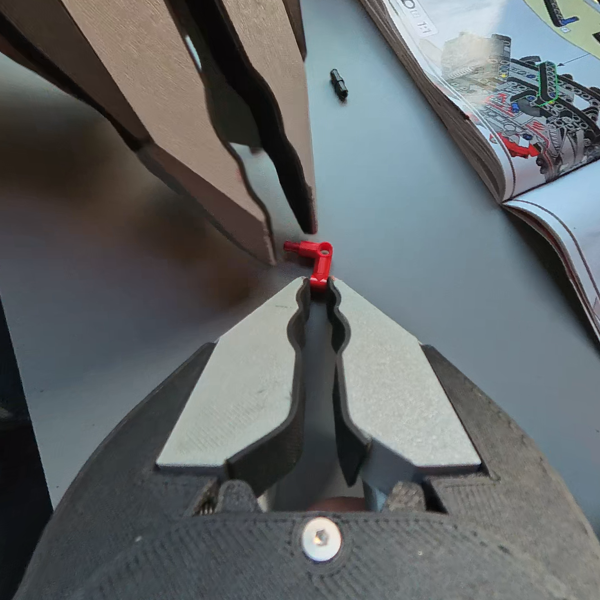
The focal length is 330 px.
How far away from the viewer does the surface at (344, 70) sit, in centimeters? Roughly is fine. 19
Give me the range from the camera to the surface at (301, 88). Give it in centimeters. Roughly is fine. 13
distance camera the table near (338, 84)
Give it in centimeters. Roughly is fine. 18
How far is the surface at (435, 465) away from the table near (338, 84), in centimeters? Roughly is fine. 19
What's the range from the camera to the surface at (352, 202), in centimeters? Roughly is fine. 17
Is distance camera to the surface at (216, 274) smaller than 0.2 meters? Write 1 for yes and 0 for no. 1
